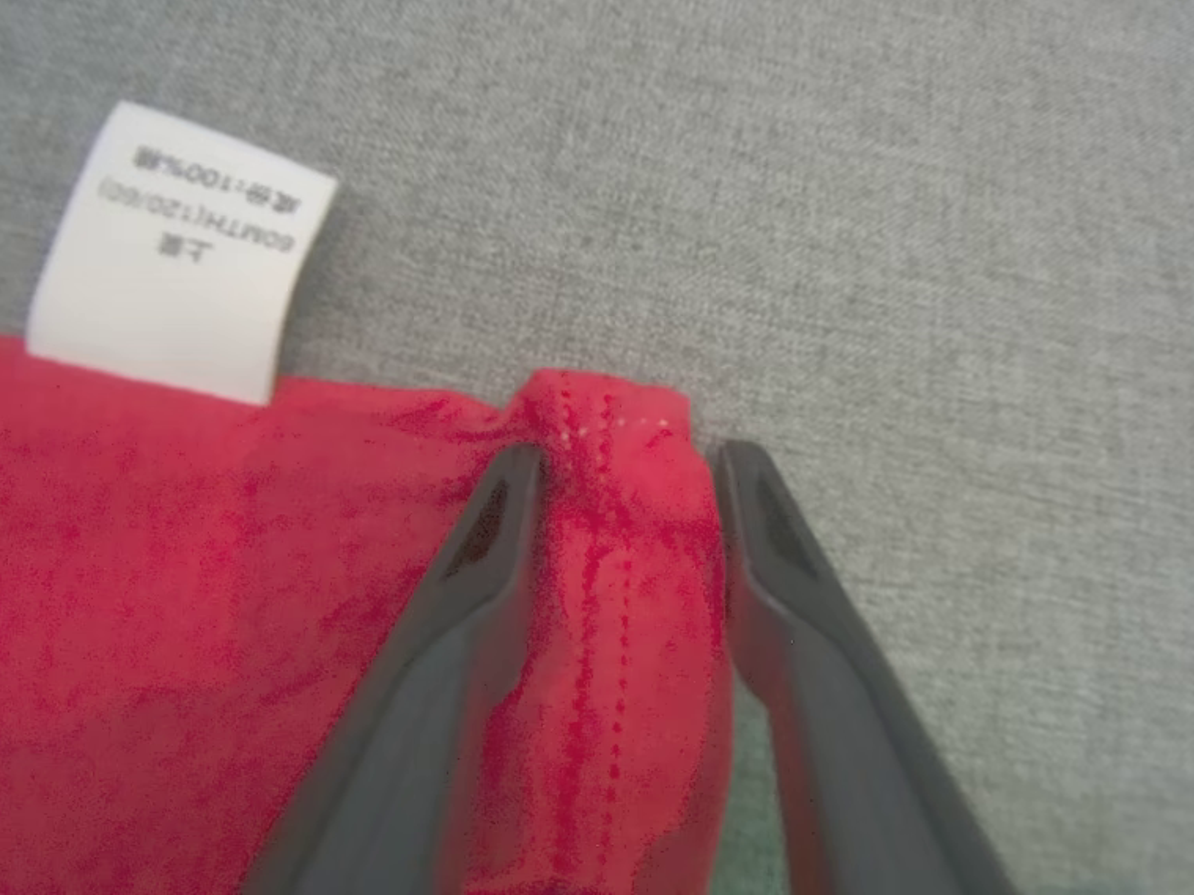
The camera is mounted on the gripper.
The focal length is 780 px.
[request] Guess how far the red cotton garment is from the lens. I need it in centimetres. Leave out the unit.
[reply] 8.7
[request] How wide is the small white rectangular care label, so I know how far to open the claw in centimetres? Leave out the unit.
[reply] 2.4
